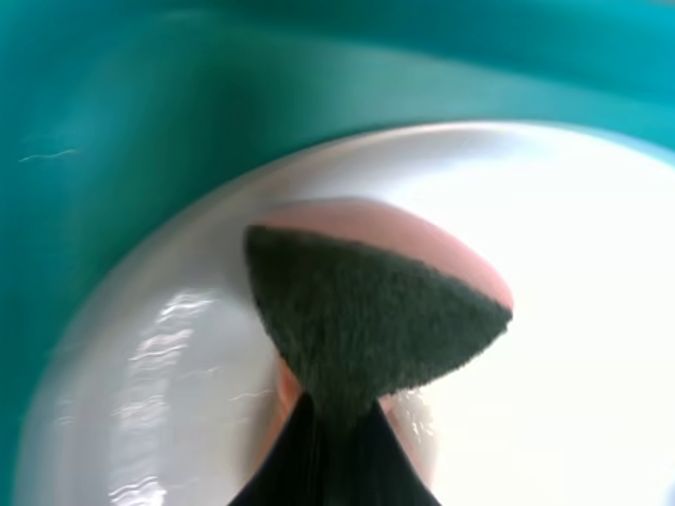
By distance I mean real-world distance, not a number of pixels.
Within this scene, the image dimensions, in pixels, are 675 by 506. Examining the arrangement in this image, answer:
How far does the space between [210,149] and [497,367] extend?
9.4 centimetres

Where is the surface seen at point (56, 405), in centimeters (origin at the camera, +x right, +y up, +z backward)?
(-7.6, -4.1, -12.2)

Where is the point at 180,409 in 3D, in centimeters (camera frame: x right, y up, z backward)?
(-4.3, -4.3, -12.3)

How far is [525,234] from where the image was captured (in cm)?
11.6

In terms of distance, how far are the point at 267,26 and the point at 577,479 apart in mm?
149

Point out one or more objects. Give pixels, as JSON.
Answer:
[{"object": "pink sponge", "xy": [367, 316]}]

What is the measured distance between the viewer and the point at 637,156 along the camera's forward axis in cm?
11.3

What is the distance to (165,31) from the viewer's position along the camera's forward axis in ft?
0.325

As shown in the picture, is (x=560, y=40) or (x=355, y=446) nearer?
(x=355, y=446)

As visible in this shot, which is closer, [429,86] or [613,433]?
[429,86]

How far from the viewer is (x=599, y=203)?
114 millimetres

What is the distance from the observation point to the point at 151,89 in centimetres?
10.2

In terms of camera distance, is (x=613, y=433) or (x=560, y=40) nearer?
(x=560, y=40)

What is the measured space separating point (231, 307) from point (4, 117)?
0.068 metres

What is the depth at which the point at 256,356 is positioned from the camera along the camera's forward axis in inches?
4.67

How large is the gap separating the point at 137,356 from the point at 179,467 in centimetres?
3.5

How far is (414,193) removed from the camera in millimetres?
113

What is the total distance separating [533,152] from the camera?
4.38 inches
